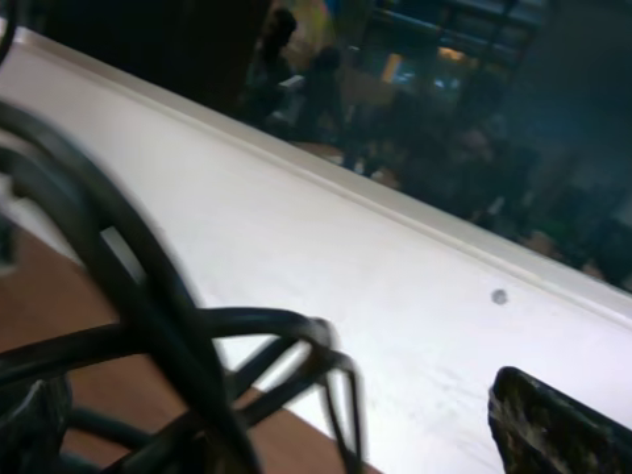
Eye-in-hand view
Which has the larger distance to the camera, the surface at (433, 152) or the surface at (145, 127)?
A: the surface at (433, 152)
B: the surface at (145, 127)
B
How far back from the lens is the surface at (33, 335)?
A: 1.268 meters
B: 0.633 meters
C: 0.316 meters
B
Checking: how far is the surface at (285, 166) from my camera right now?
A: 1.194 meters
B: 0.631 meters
B
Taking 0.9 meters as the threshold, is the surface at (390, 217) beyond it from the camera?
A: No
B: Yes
A
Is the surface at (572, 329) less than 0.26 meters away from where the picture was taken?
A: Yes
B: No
B
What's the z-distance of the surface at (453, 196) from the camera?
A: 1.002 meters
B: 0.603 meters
B
